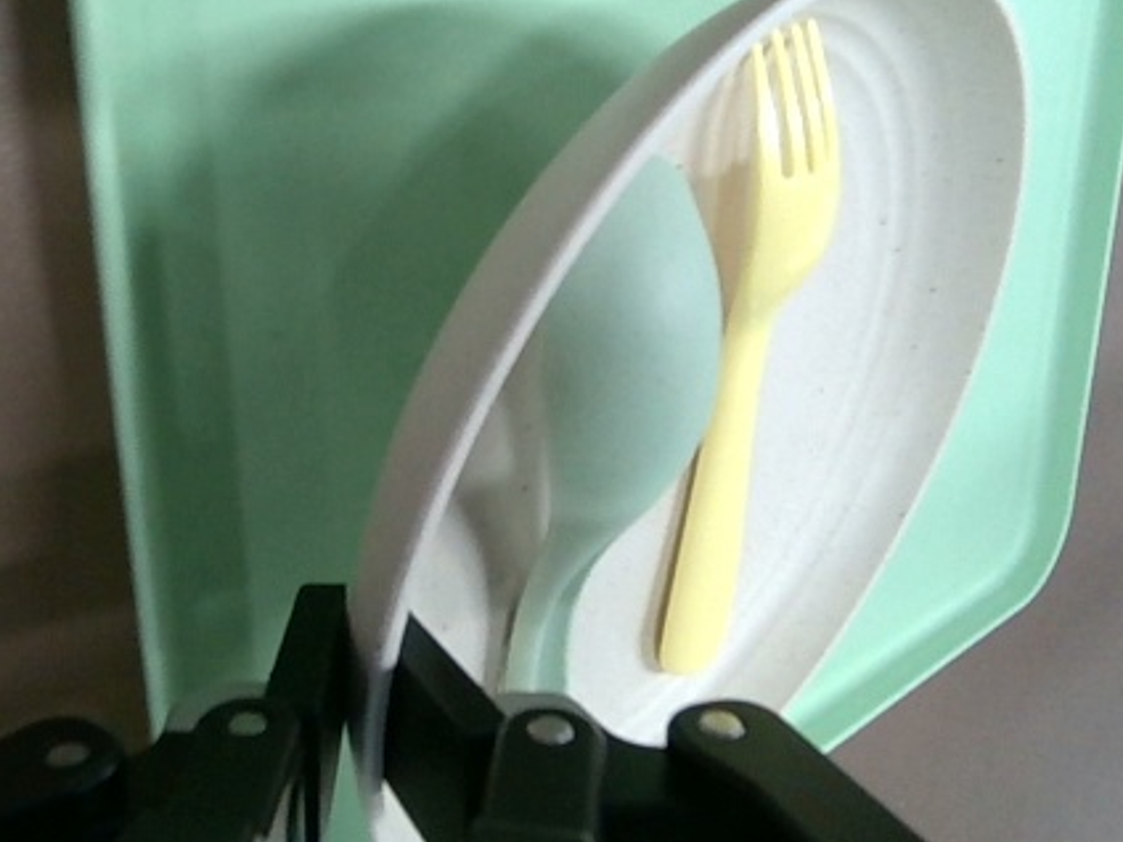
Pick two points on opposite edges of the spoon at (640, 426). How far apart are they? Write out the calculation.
Physical size ≈ 2.7 cm
Edges: (543, 419), (699, 431)
Size in the image = √((699 − 543)² + (431 − 419)²) = 156 px
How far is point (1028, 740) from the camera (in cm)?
46.4
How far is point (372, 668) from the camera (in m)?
0.133
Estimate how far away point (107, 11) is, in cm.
15.4
